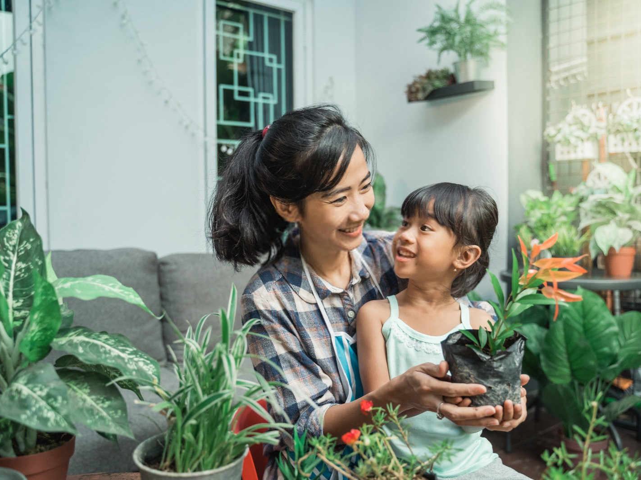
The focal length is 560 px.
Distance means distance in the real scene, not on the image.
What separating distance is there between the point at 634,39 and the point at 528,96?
1.96ft

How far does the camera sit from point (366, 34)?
13.9 ft

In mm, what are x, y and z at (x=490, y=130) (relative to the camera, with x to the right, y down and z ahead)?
(1001, -646, 3240)

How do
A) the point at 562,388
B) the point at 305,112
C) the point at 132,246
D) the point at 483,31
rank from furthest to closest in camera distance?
the point at 132,246
the point at 483,31
the point at 562,388
the point at 305,112

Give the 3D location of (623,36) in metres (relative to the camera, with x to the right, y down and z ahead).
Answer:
(1.56, -1.05, 2.83)

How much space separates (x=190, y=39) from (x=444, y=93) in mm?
1715

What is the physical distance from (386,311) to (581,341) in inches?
61.3

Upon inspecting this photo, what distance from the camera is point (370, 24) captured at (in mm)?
4179

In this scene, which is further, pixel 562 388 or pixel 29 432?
pixel 562 388

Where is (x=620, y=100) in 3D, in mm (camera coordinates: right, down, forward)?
(1560, -724, 2850)

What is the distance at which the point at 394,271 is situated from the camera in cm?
129

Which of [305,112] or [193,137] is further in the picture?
[193,137]

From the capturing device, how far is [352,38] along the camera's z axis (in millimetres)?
4386

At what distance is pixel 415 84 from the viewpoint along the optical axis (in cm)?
348

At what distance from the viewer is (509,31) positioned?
3.14 metres

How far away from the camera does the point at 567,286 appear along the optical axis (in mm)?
2556

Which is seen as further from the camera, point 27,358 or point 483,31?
point 483,31

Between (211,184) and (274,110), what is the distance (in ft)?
2.48

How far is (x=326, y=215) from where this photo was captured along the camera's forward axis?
1204 mm

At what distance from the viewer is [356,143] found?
4.08 ft

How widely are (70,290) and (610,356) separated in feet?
7.62

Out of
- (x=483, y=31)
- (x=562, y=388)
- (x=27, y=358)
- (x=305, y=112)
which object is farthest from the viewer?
(x=483, y=31)

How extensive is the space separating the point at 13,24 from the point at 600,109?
10.7 ft
